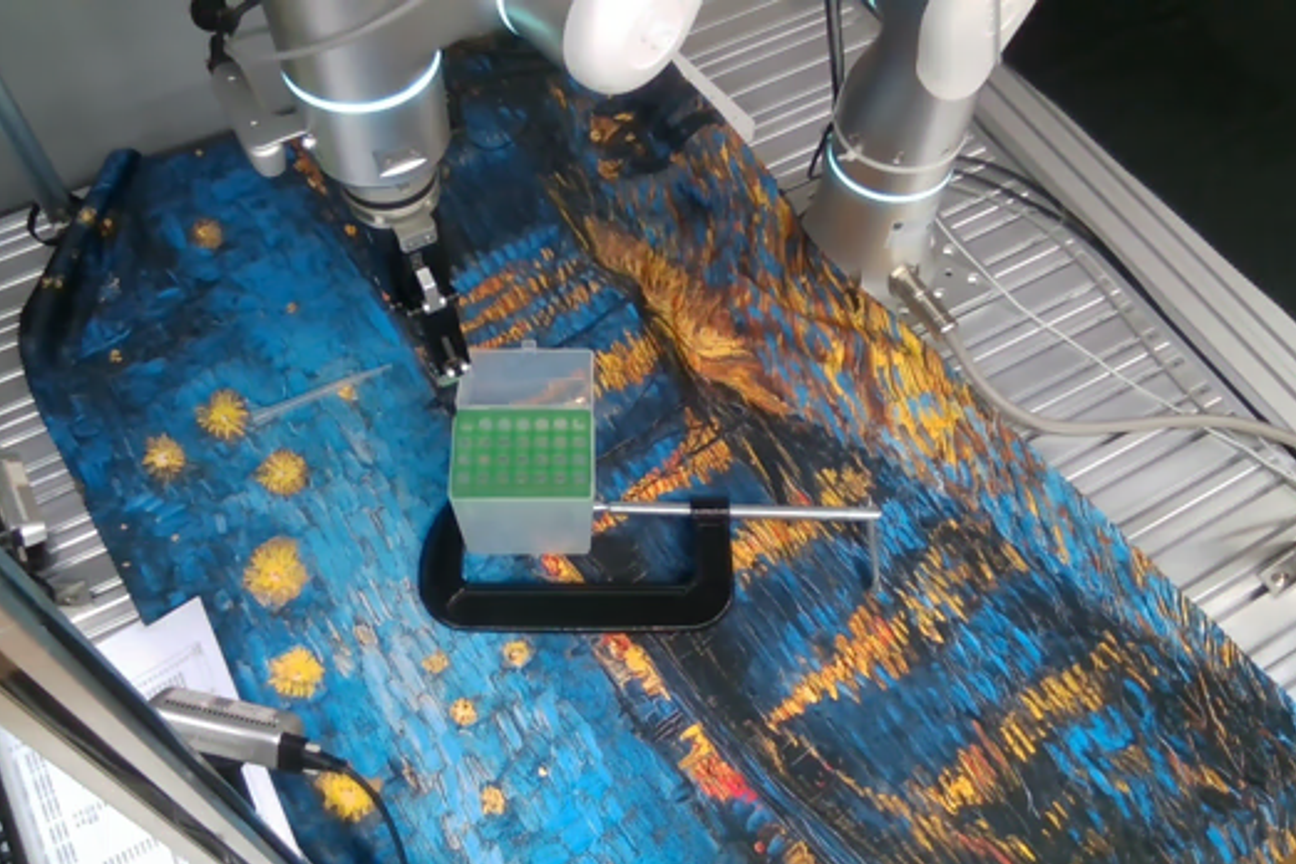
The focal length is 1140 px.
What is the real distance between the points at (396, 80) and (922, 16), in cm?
45.5
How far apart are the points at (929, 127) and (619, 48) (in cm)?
47.0
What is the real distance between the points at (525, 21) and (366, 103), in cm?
11.2
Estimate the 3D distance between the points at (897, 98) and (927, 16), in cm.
10.1
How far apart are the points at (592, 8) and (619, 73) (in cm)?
4.5
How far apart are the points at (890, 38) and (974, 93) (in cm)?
10.0
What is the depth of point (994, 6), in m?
0.914
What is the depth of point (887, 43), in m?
0.981
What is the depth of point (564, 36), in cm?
65.1
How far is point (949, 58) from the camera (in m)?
0.946
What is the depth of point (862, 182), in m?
1.103
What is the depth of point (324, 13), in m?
0.644
